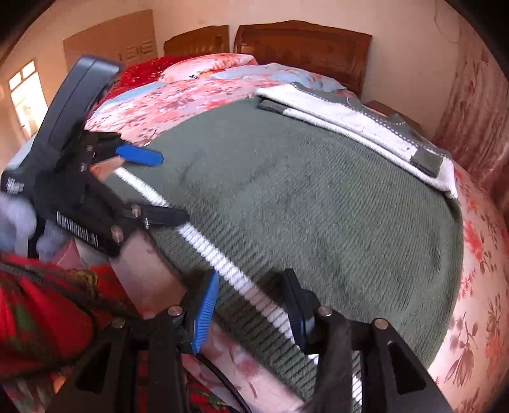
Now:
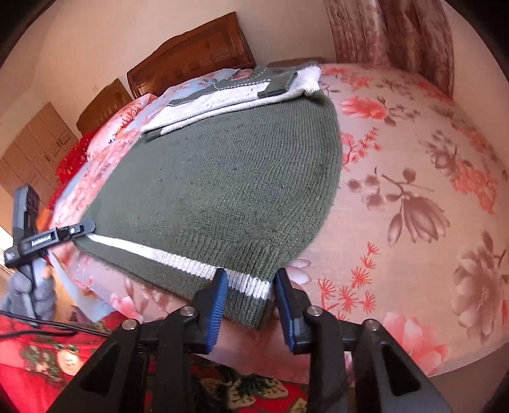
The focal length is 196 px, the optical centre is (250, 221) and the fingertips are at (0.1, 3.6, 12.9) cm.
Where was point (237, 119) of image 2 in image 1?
[385, 170]
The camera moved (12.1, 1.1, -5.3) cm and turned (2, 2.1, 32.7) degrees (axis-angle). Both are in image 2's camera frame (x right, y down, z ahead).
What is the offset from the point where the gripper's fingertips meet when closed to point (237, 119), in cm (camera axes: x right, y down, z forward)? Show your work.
Same point in image 1: (385, 170)
Lens distortion: too large to triangulate
Estimated depth ≈ 25.3 cm
Right of the camera ≈ -1.8 cm
Down from the camera ≈ -14.7 cm
Offset = (right, down, depth) − fingertips = (-1.8, -14.7, 25.3) − (0.1, 3.6, 12.9) = (-1.9, -18.3, 12.4) cm
Would closing now pinch that exact spot? no
